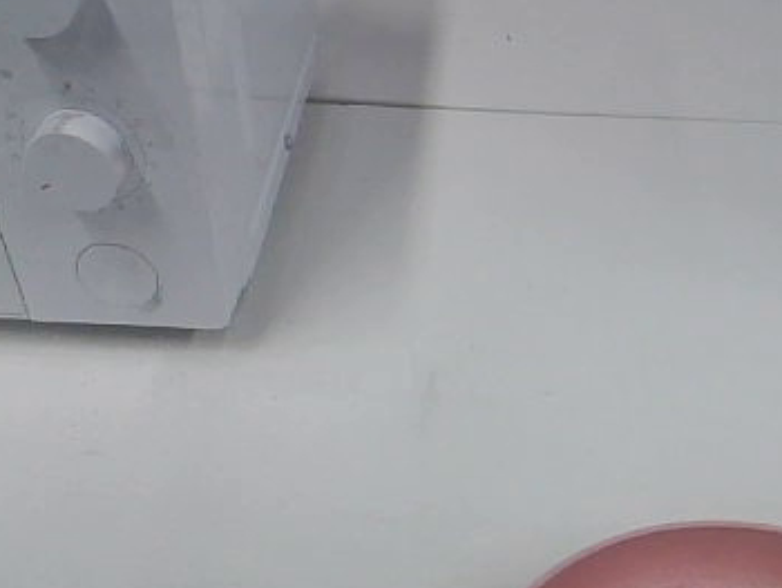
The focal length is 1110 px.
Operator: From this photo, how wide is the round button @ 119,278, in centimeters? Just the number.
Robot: 3.5
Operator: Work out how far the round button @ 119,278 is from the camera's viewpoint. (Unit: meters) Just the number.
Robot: 0.504
